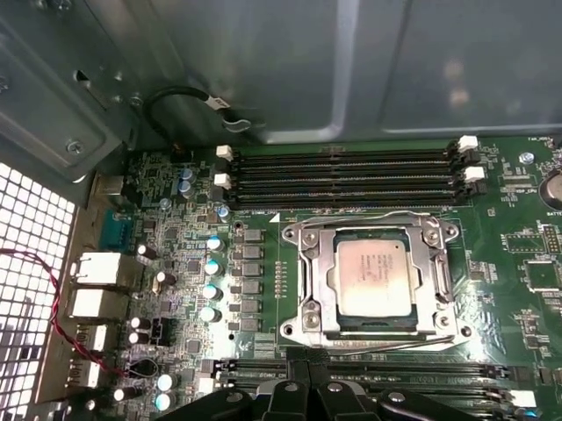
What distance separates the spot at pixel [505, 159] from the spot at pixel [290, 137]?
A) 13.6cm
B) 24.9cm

A

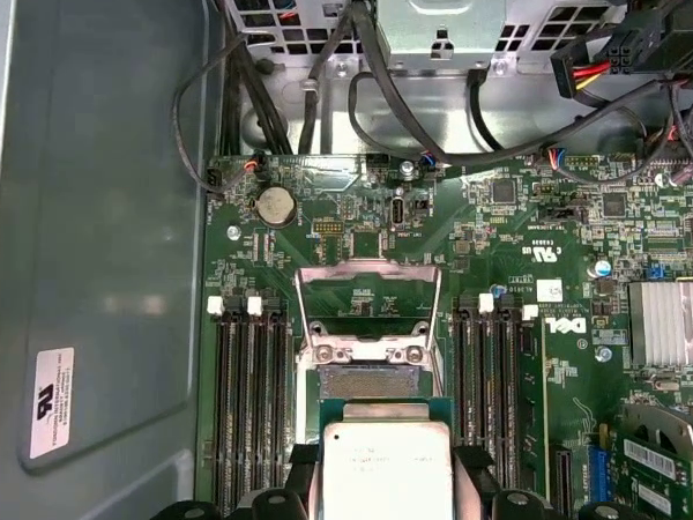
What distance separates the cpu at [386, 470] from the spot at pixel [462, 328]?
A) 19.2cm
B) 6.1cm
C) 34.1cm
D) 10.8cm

D

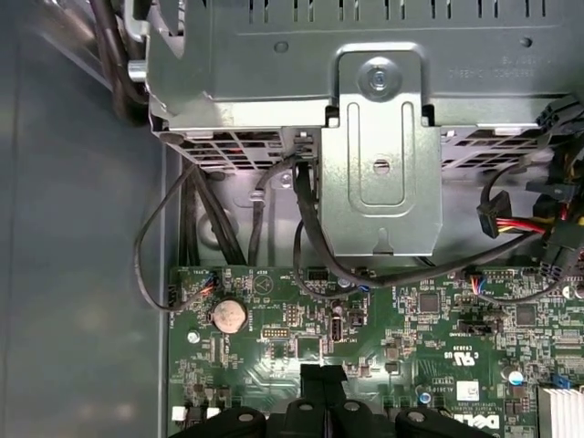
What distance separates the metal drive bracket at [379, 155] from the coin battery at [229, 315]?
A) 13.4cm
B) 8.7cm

A

